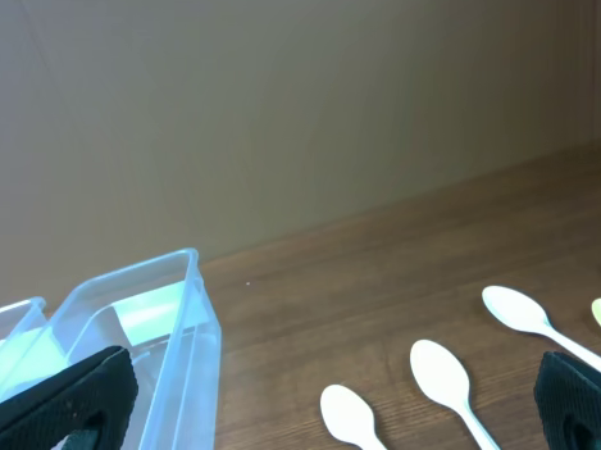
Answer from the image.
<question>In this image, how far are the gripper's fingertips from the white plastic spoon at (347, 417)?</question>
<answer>239 mm</answer>
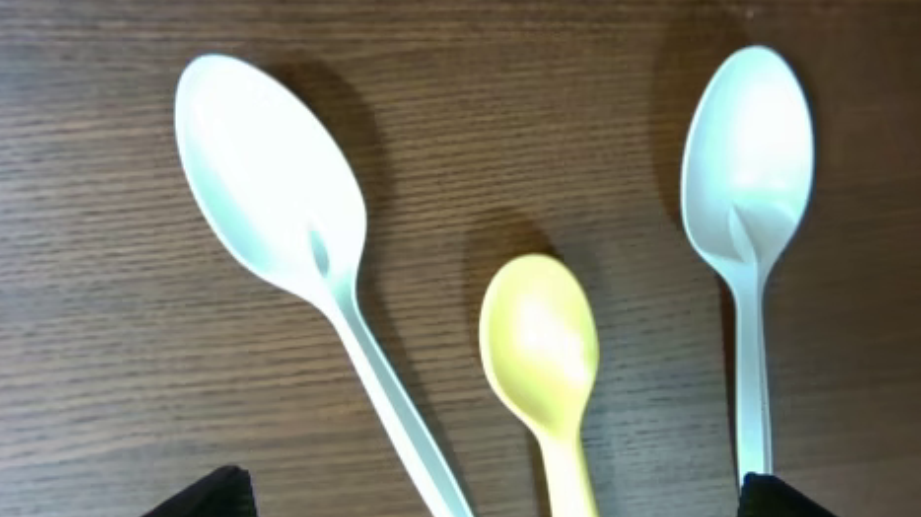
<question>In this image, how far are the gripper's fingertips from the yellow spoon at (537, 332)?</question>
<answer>85 mm</answer>
